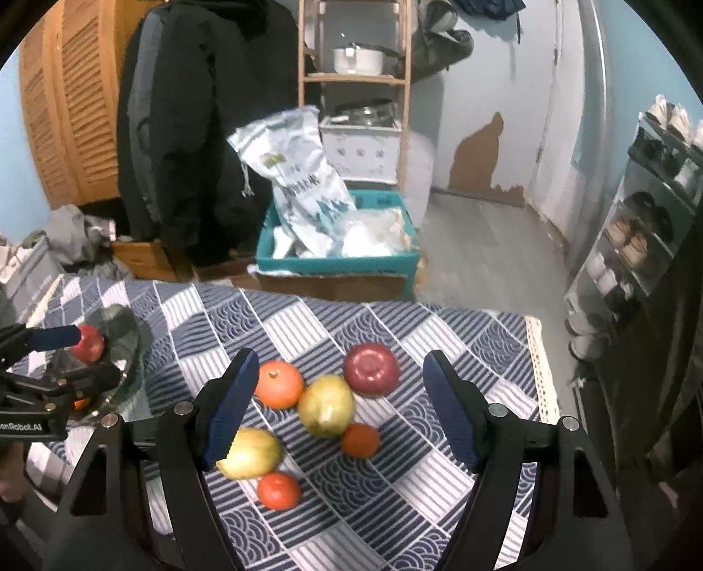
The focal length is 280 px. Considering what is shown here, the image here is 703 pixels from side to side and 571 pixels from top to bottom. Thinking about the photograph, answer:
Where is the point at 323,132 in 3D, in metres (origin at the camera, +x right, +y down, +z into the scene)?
(-0.070, -0.408, 0.656)

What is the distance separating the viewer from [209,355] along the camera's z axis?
0.362 metres

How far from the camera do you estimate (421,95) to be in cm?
82.5

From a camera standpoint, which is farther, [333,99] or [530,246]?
[530,246]

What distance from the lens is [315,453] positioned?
0.290 m

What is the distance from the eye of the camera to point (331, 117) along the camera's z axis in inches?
28.71

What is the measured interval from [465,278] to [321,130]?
777 mm

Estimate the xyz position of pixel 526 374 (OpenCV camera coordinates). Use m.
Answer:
(0.262, 0.132, 0.338)

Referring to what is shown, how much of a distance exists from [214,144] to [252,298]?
1.342ft

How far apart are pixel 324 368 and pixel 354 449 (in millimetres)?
133

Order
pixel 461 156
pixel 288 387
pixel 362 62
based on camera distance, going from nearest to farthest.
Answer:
pixel 288 387 < pixel 362 62 < pixel 461 156

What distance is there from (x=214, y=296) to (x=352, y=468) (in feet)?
1.130

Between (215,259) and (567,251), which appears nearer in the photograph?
(215,259)

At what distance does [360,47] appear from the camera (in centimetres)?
54.5

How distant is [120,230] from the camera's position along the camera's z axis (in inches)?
33.33

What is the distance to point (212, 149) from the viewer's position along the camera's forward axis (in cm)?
54.5

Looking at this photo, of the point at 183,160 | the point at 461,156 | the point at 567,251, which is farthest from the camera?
the point at 461,156

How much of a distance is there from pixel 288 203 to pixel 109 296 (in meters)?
0.463

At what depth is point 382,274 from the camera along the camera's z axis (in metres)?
0.589

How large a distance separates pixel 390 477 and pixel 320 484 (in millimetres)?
83

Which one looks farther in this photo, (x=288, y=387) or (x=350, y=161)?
(x=350, y=161)

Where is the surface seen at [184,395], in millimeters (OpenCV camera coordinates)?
(-230, 153, 310)

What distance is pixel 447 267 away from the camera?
110.4 cm
